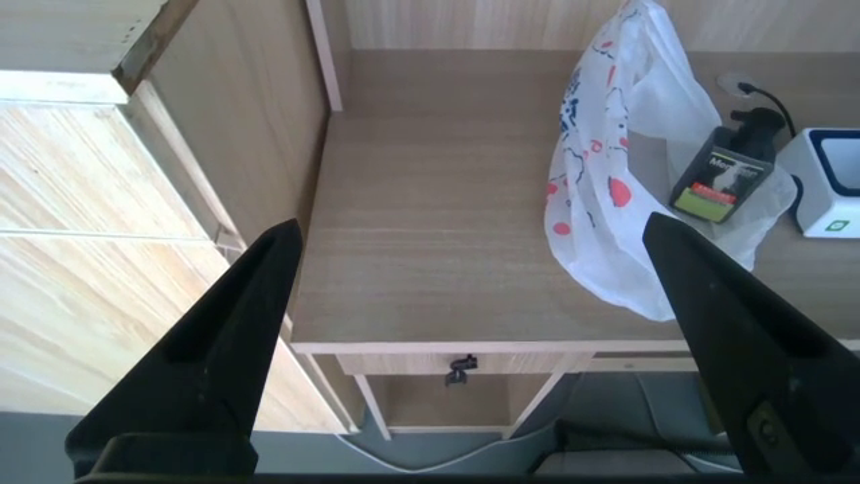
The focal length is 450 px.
Operator: If someone accidentally deleted half the image and the bag near [640, 118] vanished, which half went, left or right?
[A] right
[B] left
Robot: A
Operator: For someone being photographed and looking back at this camera, is the dark pump bottle near [730, 168] on their right or left?
[A] left
[B] right
Robot: A
